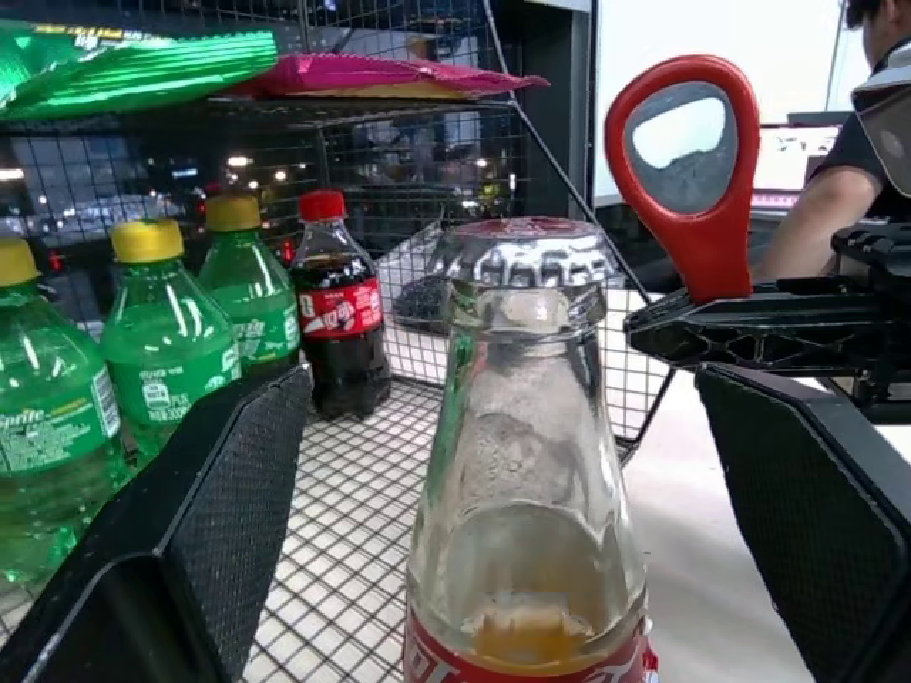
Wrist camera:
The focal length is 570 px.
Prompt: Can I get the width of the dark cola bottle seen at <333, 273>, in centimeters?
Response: My estimate is 6 centimeters.

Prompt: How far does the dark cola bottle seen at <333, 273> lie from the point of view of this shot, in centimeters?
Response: It's roughly 37 centimeters from the lens.

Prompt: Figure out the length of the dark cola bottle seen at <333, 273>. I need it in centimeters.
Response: 15 centimeters, roughly.

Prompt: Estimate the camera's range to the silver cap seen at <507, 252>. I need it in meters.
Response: Approximately 0.09 meters.

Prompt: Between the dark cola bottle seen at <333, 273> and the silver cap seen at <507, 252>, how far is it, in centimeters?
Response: It comes to 29 centimeters.

